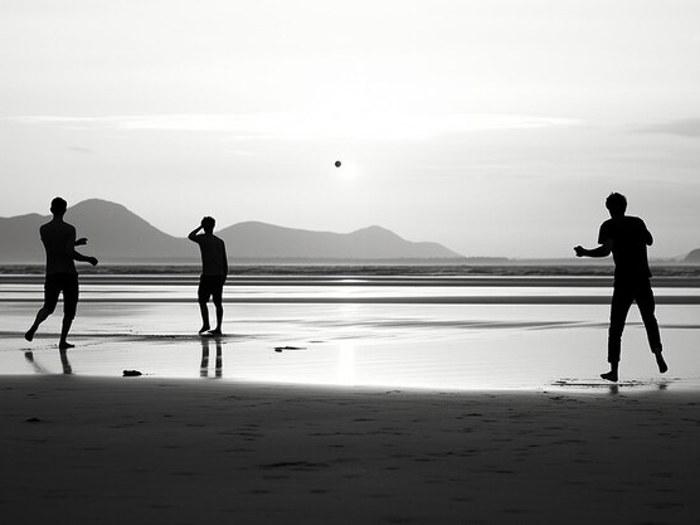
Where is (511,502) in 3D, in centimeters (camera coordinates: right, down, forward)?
(84, 125, 654)

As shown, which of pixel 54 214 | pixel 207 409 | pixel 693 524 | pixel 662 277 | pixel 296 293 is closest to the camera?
pixel 693 524

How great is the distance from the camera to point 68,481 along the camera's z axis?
705 cm

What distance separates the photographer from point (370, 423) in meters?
9.60

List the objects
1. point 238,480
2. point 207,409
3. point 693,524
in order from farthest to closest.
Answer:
point 207,409, point 238,480, point 693,524

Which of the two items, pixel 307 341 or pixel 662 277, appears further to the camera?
pixel 662 277

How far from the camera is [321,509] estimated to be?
6.38m

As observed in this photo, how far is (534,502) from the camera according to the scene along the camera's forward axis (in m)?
6.55

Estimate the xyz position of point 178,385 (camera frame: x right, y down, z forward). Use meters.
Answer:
(-1.70, 1.22, 12.39)

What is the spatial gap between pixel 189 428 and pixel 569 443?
2776 millimetres

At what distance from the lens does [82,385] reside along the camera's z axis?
12365 millimetres

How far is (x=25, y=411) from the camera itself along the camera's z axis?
10240 millimetres

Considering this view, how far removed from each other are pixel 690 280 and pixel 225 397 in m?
63.5

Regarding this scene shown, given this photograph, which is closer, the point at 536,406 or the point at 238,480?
the point at 238,480

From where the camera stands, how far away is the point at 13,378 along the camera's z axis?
13.1 m

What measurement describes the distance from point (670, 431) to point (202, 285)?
13070mm

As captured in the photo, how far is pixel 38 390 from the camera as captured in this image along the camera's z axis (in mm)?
11823

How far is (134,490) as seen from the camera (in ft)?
22.4

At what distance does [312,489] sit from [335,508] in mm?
519

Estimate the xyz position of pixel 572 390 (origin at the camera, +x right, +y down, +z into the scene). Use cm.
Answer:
(216, 125, 1223)

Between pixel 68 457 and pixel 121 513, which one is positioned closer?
pixel 121 513

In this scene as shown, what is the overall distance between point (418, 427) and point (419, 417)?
0.59 metres

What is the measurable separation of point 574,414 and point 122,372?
5.76 meters
